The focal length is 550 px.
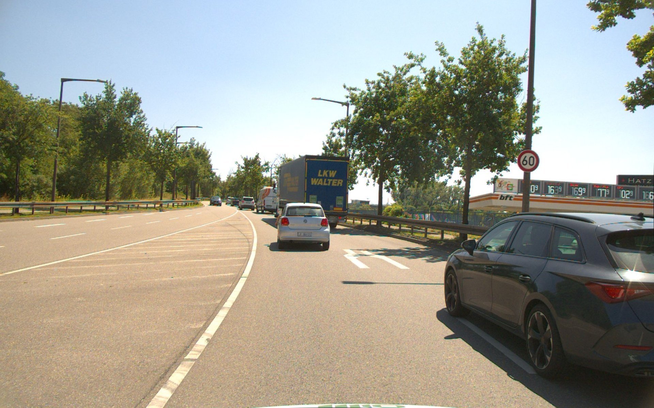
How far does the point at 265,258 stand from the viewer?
14588 millimetres

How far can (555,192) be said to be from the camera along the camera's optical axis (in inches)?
1553

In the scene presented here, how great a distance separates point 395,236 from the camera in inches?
1001

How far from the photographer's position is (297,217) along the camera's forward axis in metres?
17.1

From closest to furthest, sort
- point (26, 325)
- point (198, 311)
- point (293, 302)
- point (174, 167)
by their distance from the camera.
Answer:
1. point (26, 325)
2. point (198, 311)
3. point (293, 302)
4. point (174, 167)

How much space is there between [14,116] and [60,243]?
1566 cm

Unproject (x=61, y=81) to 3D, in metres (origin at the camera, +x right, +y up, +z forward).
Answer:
(-17.36, 7.31, 35.20)

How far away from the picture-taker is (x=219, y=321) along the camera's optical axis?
273 inches

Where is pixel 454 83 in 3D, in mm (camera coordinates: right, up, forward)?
(4374, 4009, 19752)

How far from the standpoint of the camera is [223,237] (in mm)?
21877

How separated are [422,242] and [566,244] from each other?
16537 millimetres

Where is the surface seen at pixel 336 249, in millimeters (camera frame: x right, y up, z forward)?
(115, -1531, 18008)

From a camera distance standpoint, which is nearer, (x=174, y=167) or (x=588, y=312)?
(x=588, y=312)

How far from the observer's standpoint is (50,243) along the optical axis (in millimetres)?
17775

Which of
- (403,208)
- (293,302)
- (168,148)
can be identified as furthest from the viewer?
(168,148)

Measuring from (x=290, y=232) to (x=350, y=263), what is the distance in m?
3.52

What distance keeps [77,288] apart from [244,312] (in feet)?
11.6

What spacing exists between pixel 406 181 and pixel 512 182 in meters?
13.2

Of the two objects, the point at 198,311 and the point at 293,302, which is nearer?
the point at 198,311

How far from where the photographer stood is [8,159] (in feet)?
96.1

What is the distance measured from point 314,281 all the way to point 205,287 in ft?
7.00

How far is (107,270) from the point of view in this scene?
11.4m

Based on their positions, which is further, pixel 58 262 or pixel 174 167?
pixel 174 167
